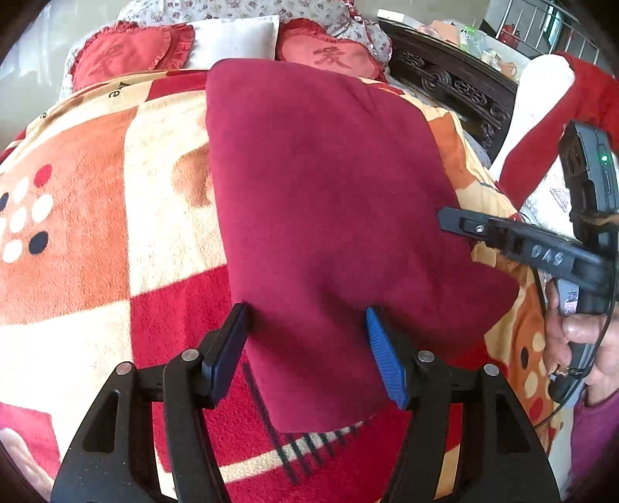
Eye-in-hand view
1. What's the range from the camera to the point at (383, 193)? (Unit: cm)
Roughly 14.7 cm.
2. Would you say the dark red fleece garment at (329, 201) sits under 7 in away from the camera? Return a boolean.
True
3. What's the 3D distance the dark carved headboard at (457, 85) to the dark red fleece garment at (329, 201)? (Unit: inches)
Around 43.9 in.
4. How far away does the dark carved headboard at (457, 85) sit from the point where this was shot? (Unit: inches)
The camera is 27.3 in from the dark carved headboard at (457, 85).
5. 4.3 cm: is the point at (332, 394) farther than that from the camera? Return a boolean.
True
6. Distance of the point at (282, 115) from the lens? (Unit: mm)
Looks like 139 mm.
